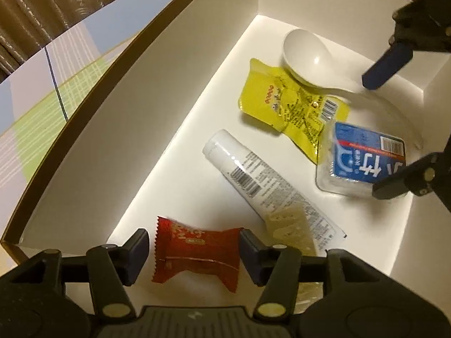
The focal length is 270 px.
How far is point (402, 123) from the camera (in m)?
0.215
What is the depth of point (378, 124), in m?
0.221
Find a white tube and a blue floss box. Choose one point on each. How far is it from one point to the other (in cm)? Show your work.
White tube: at (264, 185), depth ≈ 20.0 cm
Blue floss box: at (364, 161), depth ≈ 18.3 cm
Offset in the image plane ≈ 8.6 cm
Depth offset = 20.0 − 18.3 = 1.7 cm
Straight-line distance = √(offset in the image plane² + depth offset²) = √(8.6² + 1.7²) = 8.8 cm
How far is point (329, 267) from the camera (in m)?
0.079
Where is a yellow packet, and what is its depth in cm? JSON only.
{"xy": [292, 108], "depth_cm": 21.9}
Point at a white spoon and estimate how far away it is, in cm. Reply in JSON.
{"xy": [306, 57], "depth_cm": 23.8}
